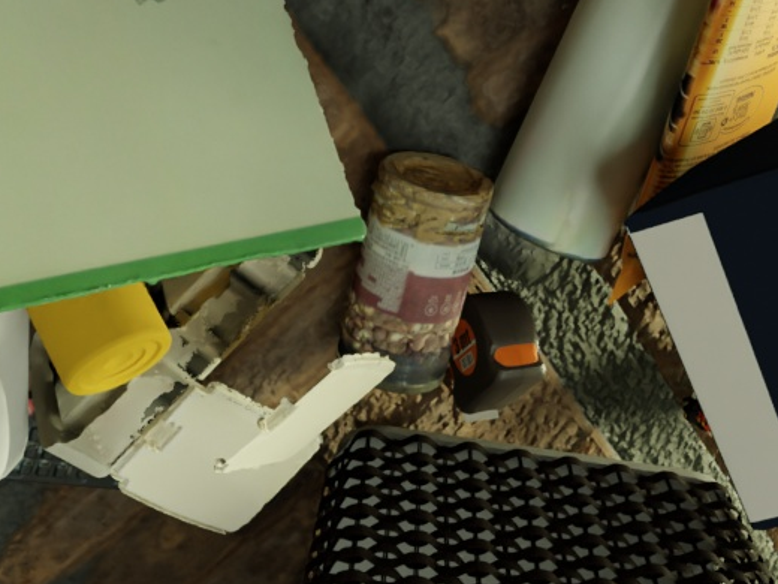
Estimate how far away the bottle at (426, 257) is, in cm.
66.3
